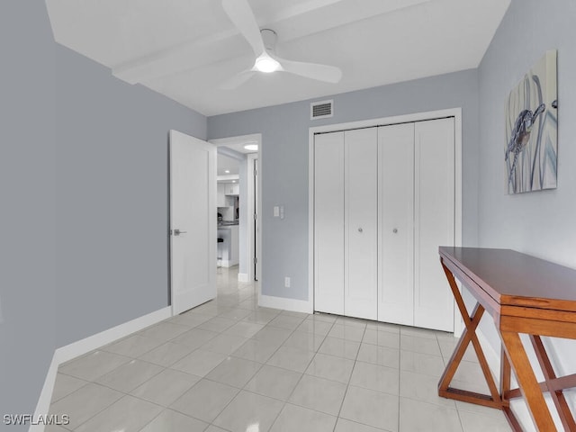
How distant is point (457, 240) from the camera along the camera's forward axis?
8.54 feet

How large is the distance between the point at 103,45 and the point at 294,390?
2987 millimetres

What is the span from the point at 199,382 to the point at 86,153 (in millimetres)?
2077

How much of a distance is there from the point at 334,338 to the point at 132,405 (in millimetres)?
1682

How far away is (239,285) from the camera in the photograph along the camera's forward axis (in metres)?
4.57

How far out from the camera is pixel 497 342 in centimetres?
197

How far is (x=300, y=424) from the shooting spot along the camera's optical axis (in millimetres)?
1526

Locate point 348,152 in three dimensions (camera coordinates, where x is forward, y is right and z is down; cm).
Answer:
(304, 68, -71)

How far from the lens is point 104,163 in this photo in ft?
8.13

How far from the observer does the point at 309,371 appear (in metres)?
2.05

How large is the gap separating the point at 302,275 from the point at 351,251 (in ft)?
2.19

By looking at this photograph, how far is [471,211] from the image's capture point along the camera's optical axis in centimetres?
255

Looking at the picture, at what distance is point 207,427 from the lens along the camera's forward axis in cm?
151

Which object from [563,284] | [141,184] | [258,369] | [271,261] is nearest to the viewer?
[563,284]

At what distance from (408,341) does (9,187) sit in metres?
3.03

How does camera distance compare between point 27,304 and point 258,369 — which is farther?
point 258,369

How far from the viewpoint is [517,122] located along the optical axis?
1571 millimetres

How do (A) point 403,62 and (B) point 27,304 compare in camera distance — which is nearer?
(B) point 27,304

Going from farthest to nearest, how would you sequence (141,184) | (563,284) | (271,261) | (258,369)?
(271,261) > (141,184) > (258,369) > (563,284)

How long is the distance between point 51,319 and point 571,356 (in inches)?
117

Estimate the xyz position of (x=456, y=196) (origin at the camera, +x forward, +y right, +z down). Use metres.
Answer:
(2.59, 1.61, -0.18)

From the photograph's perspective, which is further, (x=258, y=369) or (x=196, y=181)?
(x=196, y=181)

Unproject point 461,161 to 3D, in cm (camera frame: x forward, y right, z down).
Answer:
(257, 164, -52)
